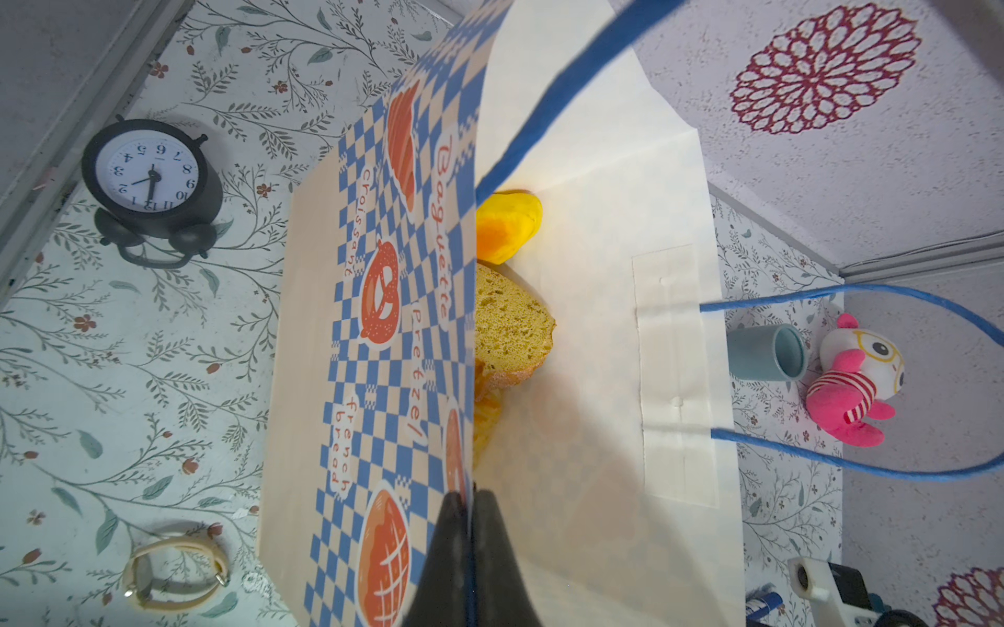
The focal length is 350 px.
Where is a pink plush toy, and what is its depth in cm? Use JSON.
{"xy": [863, 360], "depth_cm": 55.1}
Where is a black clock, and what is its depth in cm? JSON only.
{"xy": [151, 179], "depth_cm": 30.1}
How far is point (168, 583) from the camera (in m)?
0.291
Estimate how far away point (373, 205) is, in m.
0.166
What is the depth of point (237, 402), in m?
0.324
